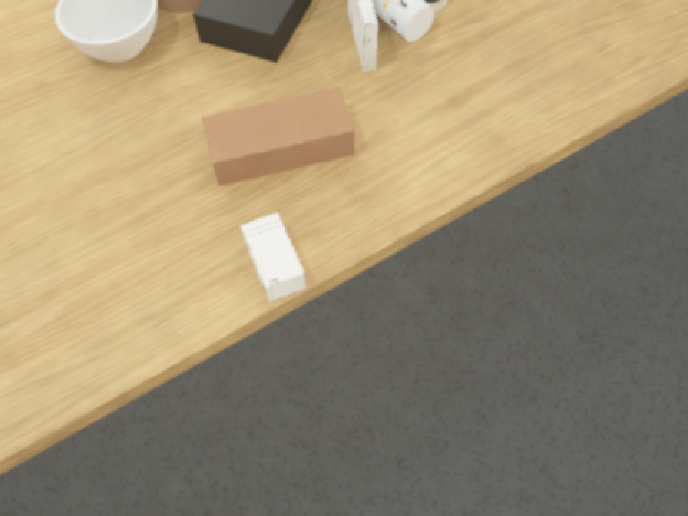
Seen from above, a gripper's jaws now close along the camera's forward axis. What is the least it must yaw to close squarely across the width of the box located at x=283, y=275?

About 67 deg.

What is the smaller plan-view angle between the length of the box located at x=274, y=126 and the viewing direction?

About 75 deg.

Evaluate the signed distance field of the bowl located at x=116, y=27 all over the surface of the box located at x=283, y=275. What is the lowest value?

About 28.8 centimeters.

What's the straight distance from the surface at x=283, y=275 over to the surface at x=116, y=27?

About 44.3 centimeters.

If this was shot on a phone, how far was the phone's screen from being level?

About 29 deg.

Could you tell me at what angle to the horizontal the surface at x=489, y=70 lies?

About 0 deg.

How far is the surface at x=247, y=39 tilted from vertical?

About 0 deg.

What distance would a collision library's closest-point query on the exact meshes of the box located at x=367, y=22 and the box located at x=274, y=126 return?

About 6.9 centimeters.

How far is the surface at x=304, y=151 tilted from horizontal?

About 90 deg.

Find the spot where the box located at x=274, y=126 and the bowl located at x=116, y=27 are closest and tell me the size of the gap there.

About 14.7 centimeters.

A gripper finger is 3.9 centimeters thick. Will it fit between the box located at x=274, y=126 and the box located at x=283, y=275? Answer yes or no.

Yes.

